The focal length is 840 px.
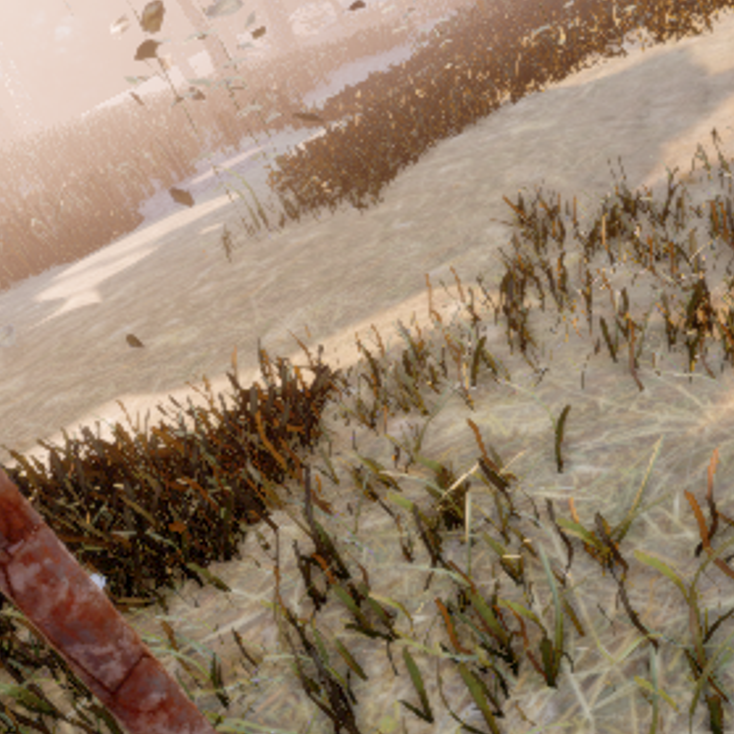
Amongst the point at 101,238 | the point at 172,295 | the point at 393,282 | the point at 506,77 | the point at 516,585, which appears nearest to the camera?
the point at 516,585

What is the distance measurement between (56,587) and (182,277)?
897 cm

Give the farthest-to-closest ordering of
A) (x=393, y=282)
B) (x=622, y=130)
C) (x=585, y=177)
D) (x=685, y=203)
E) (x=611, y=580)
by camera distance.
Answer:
(x=622, y=130)
(x=585, y=177)
(x=393, y=282)
(x=685, y=203)
(x=611, y=580)

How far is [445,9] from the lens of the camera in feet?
193

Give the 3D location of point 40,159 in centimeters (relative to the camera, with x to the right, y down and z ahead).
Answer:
(-1129, -727, 3319)

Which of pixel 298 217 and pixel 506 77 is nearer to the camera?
pixel 298 217

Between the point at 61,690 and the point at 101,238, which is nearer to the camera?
the point at 61,690

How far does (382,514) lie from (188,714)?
5.21 feet

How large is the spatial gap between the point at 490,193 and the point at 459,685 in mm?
6803

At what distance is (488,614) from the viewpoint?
2.54 meters

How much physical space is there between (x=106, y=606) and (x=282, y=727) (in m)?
0.94

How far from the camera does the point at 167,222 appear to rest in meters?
16.7

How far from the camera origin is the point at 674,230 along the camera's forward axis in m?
6.26

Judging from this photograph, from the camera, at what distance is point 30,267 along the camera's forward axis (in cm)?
1857

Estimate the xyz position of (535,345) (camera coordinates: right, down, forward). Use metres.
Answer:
(0.99, -0.11, 4.76)

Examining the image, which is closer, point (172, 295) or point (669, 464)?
point (669, 464)

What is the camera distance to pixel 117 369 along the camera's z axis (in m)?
8.39

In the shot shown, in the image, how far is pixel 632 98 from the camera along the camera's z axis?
9.75m

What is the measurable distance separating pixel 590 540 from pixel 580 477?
2.62 feet

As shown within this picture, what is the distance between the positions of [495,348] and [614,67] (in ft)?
24.9

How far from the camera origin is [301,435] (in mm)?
4696

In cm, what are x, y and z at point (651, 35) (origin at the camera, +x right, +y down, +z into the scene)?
(404, -462, 1169)

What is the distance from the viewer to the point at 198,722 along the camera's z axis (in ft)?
7.42
